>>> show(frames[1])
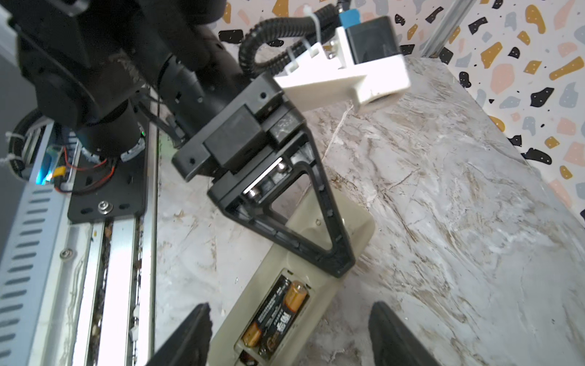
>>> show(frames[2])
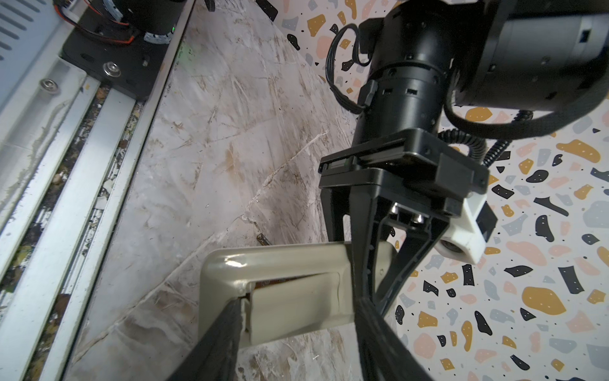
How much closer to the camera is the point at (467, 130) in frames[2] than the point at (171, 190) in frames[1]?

6.4 inches

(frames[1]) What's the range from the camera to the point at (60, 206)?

around 10.6 inches

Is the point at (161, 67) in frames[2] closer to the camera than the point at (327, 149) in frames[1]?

yes

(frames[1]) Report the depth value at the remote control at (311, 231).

around 6.0 inches

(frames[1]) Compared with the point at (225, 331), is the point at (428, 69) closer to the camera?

no

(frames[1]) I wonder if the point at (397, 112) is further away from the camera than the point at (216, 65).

yes

